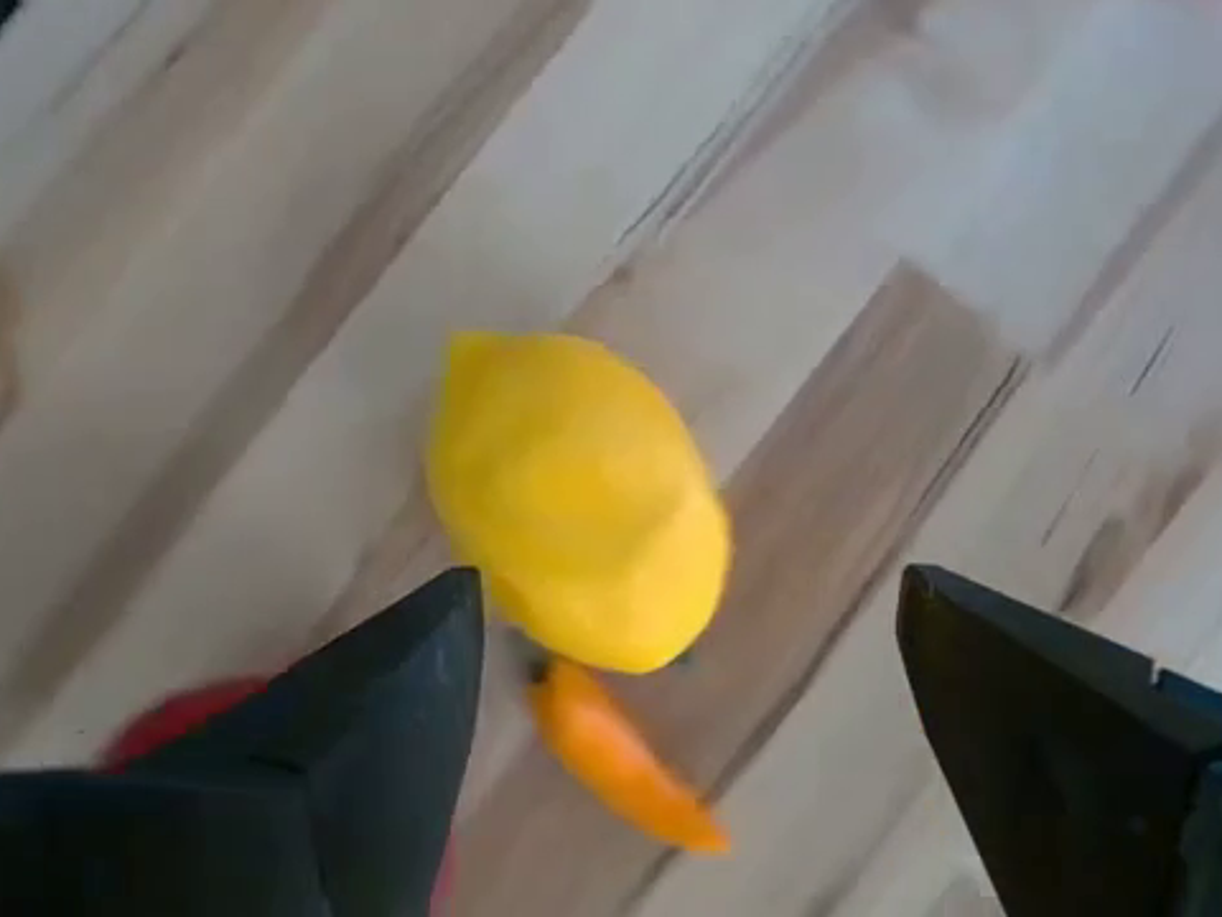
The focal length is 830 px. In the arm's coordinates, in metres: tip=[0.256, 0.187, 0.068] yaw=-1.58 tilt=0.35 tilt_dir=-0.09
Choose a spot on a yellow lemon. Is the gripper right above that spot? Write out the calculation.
Yellow lemon: at (574, 497)
Where the gripper would land: (685, 568)
Offset right in the image: about -0.019 m
Offset up in the image: about 0.013 m
Image right, in the arm's axes = (cos(yaw), sin(yaw)) = (cos(-1.58), sin(-1.58)) = (-0.009, -1.000)
Image up, in the arm's axes = (-sin(yaw), cos(yaw)) = (1.000, -0.009)
Move = offset right * image right + offset up * image up = -0.019 * (-0.009, -1.000) + 0.013 * (1.000, -0.009) = (0.013, 0.019) m
New position = tip + move = (0.256, 0.187) + (0.013, 0.019) = (0.269, 0.206) m
Distance to move = sqrt(0.013^2 + 0.019^2) = 0.023 m
Lined up (within 0.02 m)? 0.023 >= 0.02, so no
